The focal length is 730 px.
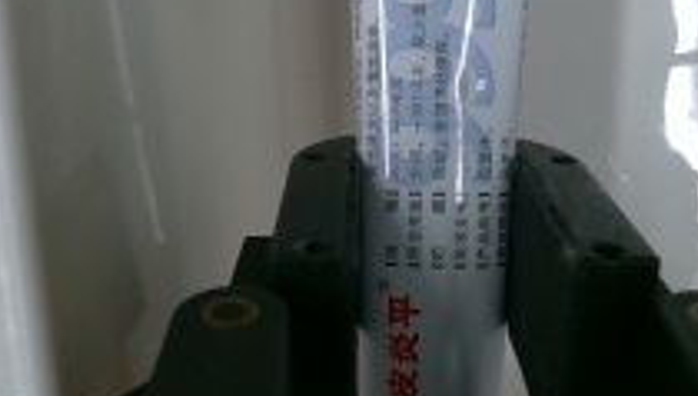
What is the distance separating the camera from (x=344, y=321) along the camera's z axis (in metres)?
0.078

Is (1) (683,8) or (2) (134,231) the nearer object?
(1) (683,8)

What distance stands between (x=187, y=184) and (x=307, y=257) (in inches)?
4.81

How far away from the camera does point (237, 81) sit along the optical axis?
0.184 metres

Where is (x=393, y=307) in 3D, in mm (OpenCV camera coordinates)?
(6, 14, 95)

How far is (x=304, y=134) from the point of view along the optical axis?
186 mm

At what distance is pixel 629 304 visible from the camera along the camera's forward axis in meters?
0.075

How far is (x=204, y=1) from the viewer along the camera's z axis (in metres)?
0.180

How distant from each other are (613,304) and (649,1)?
12.3cm

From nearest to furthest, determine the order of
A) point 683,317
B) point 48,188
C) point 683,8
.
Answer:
point 683,317
point 683,8
point 48,188

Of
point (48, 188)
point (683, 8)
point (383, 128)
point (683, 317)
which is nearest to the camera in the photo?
point (683, 317)

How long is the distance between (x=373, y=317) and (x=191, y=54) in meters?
0.111

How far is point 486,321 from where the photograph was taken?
0.096m

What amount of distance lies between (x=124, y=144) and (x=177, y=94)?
0.020m

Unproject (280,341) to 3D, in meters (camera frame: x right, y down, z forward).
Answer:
(-0.006, 0.013, 0.068)

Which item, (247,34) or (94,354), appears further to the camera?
(94,354)

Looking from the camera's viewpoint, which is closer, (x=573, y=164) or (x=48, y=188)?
(x=573, y=164)

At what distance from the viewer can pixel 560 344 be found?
7.8 cm

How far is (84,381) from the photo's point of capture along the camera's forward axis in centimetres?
20.6

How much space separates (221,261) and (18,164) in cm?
6.0

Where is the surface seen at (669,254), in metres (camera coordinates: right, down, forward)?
(0.082, 0.014, 0.185)

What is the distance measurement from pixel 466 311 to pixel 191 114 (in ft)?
0.374

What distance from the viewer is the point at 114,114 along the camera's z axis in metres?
0.189
